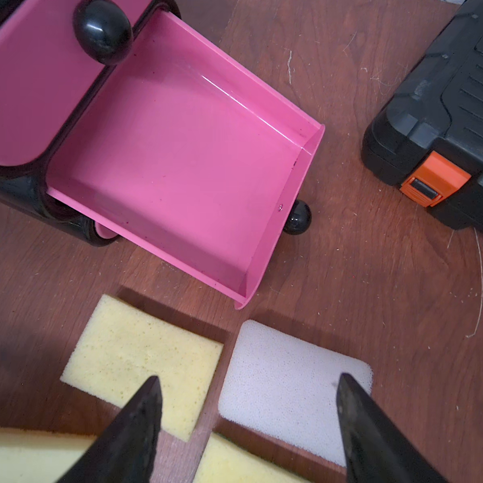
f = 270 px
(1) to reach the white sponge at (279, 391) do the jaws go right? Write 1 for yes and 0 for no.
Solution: 1
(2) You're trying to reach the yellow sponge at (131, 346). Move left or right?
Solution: left
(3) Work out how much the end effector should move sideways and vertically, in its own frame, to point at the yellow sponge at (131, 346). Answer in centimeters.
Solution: 10.1 left; 9.0 down
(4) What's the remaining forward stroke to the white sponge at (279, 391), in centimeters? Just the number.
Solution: 7.9
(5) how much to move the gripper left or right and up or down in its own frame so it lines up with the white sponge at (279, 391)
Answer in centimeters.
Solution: 2.1 right; 11.0 down
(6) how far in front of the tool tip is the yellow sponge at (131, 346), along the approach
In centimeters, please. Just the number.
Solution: 10.2
